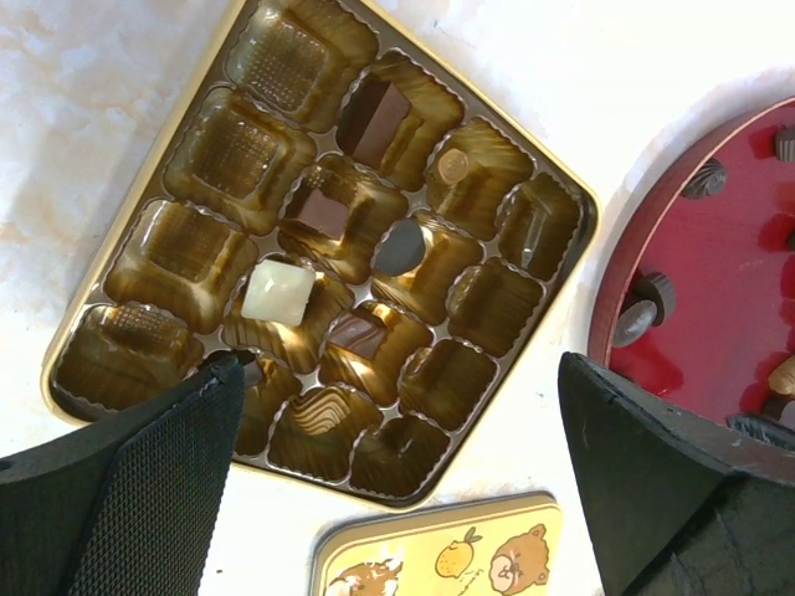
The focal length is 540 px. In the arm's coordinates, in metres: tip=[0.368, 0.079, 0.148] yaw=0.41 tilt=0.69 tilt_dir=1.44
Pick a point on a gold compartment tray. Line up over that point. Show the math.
Gold compartment tray: pixel (201, 149)
Spot straight below the gripper: (313, 282)
Gap right in the picture ≈ -0.040 m
Gap up in the picture ≈ 0.057 m
Picture right, in the arm's axes = (cos(yaw), sin(yaw)) = (cos(0.41), sin(0.41)) = (0.917, 0.399)
Picture up, in the arm's axes = (-sin(yaw), cos(yaw)) = (-0.399, 0.917)
Move = gap right × picture right + gap up × picture up = -0.040 × (0.917, 0.399) + 0.057 × (-0.399, 0.917) = (-0.059, 0.036) m
New position = tip + move = (0.368, 0.079) + (-0.059, 0.036) = (0.309, 0.115) m
Distance to move = √((-0.059)² + 0.036²) = 0.069 m
Lined up before moving (within 0.02 m)? 0.069 ≥ 0.02, so no
